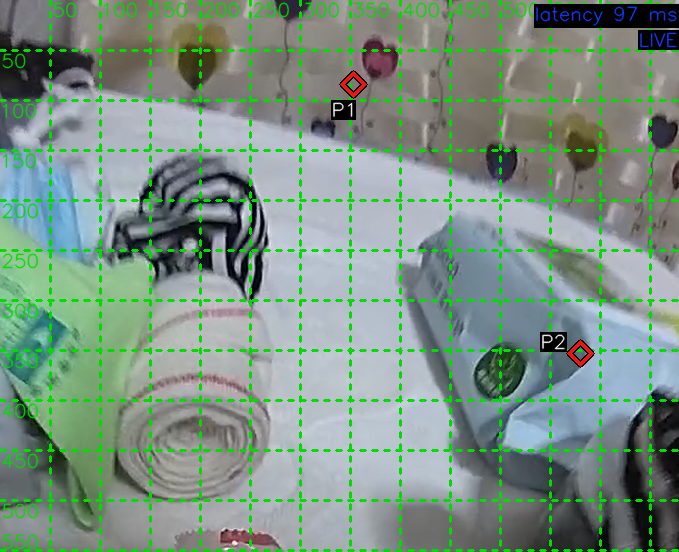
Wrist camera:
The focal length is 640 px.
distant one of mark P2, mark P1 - mark P1
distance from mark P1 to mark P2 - 0.571 meters
